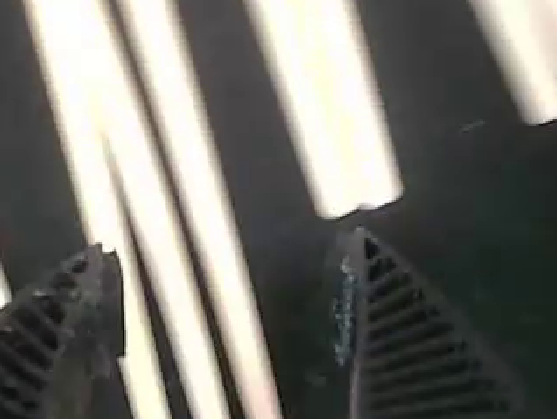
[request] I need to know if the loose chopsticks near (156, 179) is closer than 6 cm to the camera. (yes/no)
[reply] no
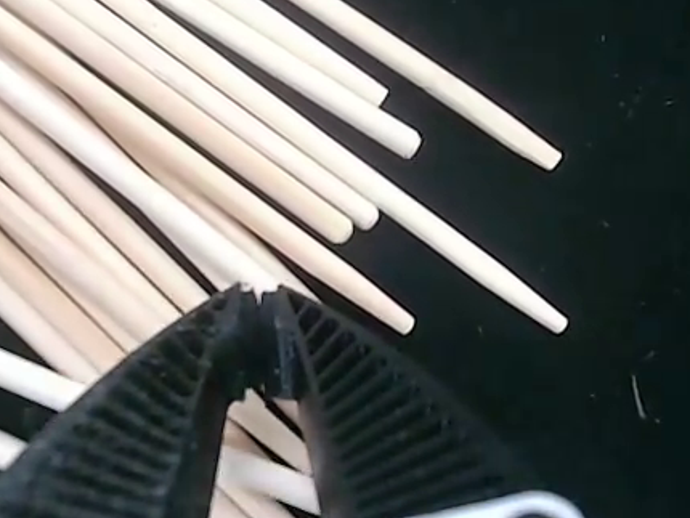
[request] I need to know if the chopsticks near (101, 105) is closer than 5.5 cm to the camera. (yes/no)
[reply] no
